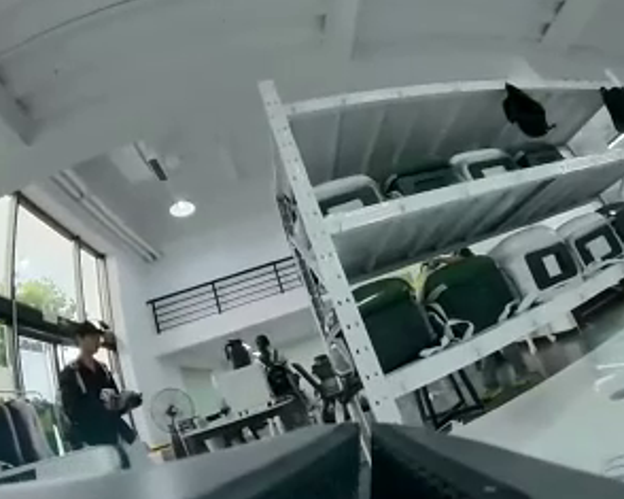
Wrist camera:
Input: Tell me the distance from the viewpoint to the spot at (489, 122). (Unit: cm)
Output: 128.1cm
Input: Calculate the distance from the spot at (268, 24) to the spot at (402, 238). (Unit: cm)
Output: 146.3cm
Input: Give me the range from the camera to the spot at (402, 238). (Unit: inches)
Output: 44.5in
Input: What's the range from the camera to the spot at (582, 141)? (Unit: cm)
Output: 168.4cm
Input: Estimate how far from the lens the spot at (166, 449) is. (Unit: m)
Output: 4.548m
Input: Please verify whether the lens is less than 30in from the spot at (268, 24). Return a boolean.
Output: False
